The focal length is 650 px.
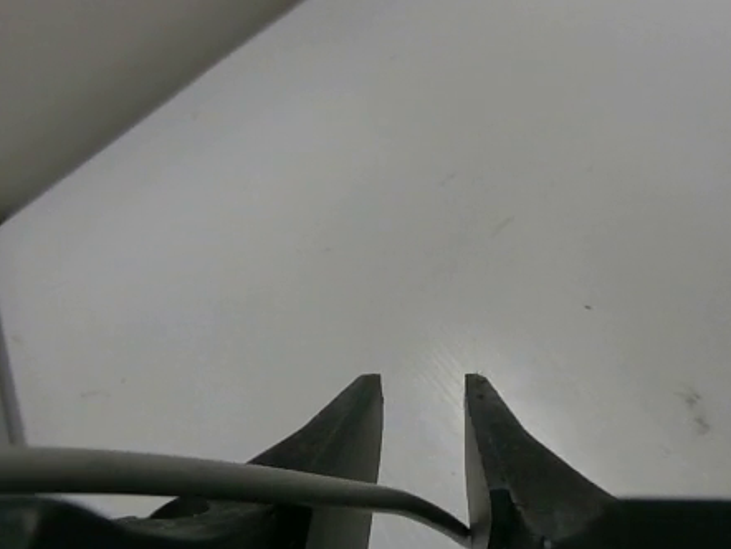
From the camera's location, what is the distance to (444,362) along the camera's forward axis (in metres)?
0.40

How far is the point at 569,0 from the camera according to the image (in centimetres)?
52.1

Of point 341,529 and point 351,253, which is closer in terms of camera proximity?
point 341,529

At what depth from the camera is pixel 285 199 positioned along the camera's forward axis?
536 mm

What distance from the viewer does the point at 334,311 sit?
0.46 m

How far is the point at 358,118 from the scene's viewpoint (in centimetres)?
55.1

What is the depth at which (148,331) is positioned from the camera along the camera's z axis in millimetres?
522

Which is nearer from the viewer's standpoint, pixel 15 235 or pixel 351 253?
pixel 351 253

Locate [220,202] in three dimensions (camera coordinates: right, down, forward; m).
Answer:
(-0.119, -0.060, 0.566)

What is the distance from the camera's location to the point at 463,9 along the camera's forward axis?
0.57 metres

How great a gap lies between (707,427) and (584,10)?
34.9 cm

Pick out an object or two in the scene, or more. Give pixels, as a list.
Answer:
- cable [152, 478]

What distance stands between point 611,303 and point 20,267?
53.0 cm

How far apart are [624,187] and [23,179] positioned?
0.61m

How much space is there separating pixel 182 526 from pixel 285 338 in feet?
1.31

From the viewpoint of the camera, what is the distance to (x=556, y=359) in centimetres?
37.0

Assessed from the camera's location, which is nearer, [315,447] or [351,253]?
[315,447]

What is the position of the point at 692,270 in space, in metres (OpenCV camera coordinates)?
(0.192, -0.003, 0.363)
